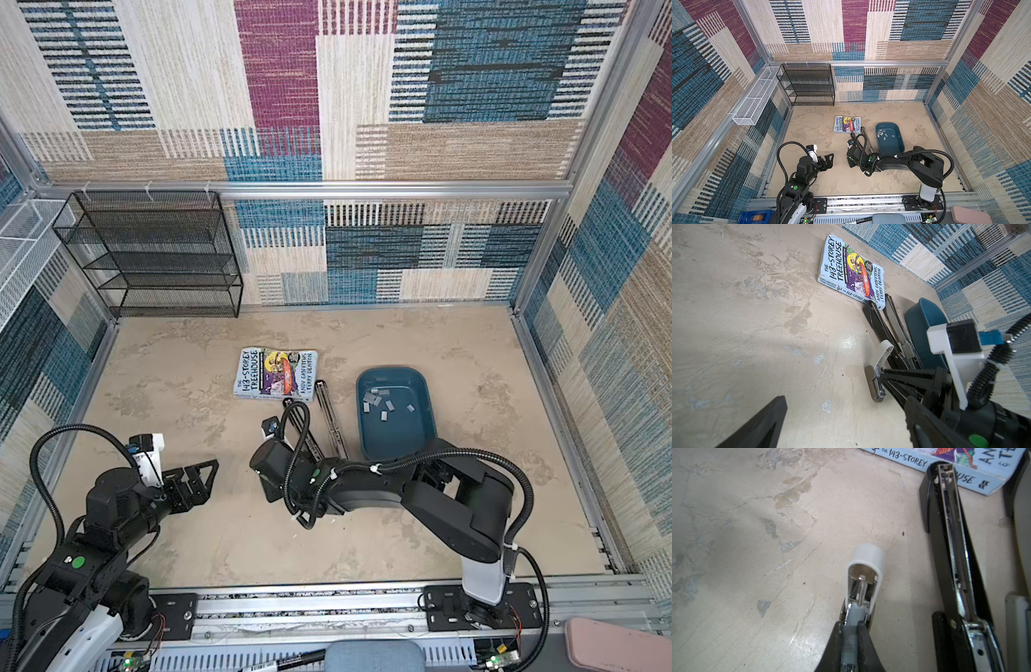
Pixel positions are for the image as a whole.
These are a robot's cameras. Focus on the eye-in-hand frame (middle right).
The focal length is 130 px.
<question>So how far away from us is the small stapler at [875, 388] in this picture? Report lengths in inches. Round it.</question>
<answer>9 in</answer>
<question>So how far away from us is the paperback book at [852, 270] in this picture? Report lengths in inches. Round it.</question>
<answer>13 in</answer>
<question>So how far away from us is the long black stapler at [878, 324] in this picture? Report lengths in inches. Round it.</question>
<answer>12 in</answer>
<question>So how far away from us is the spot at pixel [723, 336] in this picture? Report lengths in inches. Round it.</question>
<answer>6 in</answer>
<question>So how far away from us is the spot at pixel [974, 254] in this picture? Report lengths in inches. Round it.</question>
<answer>25 in</answer>
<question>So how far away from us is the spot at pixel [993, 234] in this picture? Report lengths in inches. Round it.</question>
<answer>22 in</answer>
